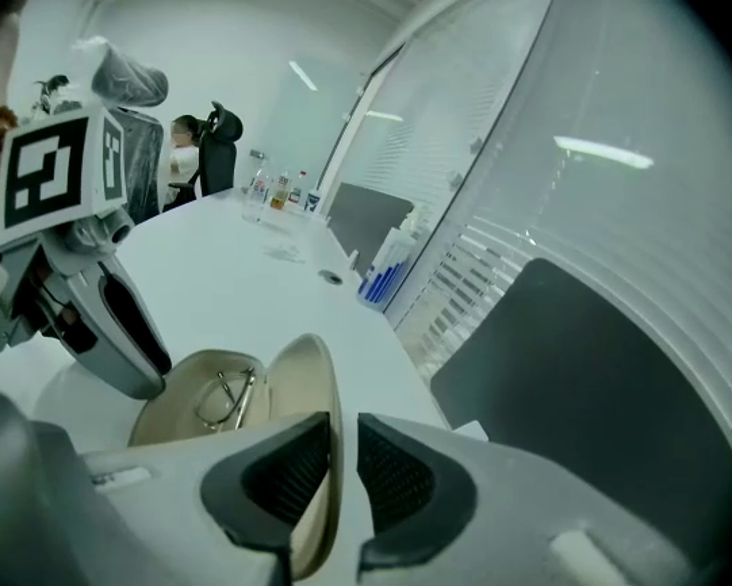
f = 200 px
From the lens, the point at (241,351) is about 214 millimetres away.
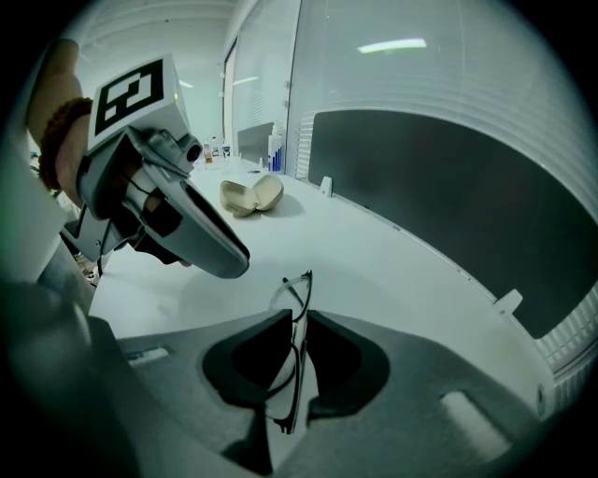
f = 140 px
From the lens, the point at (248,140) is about 926 millimetres away.
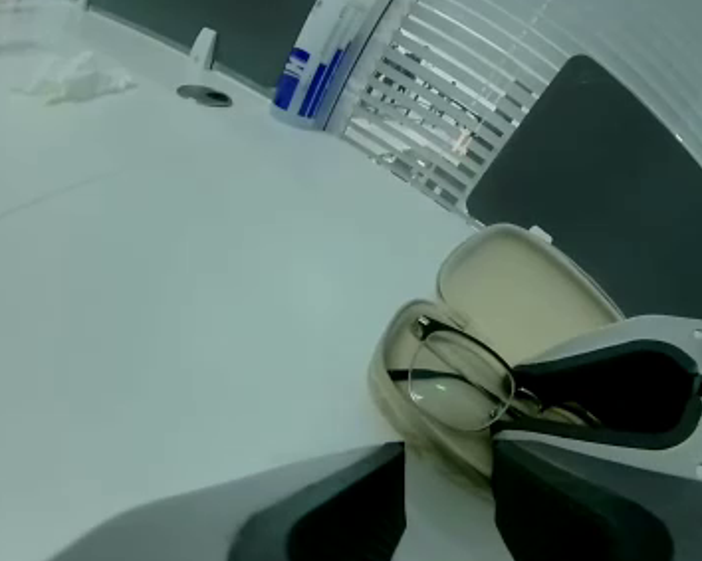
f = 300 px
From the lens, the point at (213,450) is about 105 millimetres away.
